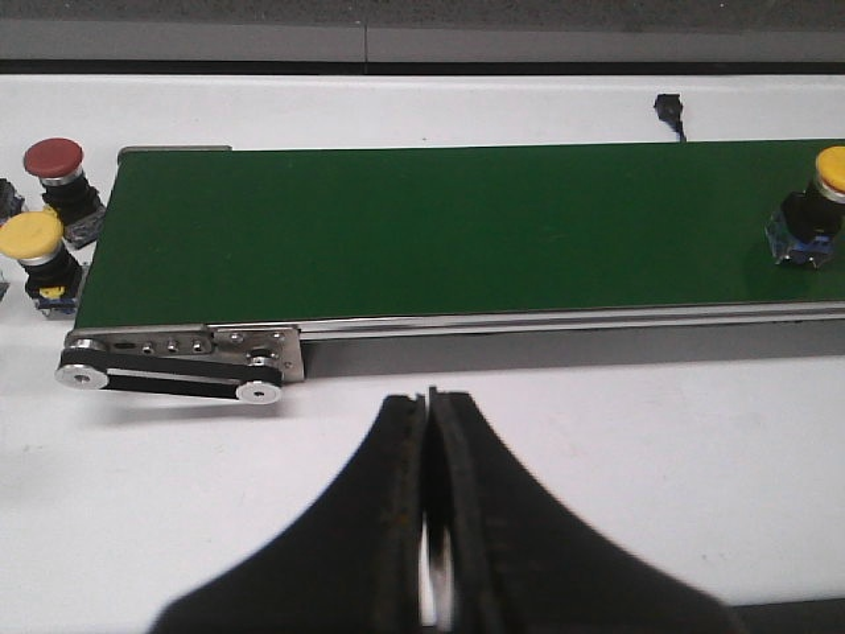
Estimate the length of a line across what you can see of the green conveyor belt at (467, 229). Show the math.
Real size ≈ 44.0 cm
Edge pixels: (101, 240), (765, 221)
Size in the image = sqrt((765 - 101)^2 + (240 - 221)^2) = 664 px
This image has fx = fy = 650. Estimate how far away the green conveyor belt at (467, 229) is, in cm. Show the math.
Depth = focal length * real size / size in the image = 650 * 44.0 / 664 = 43.1 cm
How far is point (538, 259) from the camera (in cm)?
42.1
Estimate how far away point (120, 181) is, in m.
0.446
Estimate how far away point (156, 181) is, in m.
0.447
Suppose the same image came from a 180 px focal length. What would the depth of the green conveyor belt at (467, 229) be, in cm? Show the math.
Depth = focal length * real size / size in the image = 180 * 44.0 / 664 = 11.9 cm
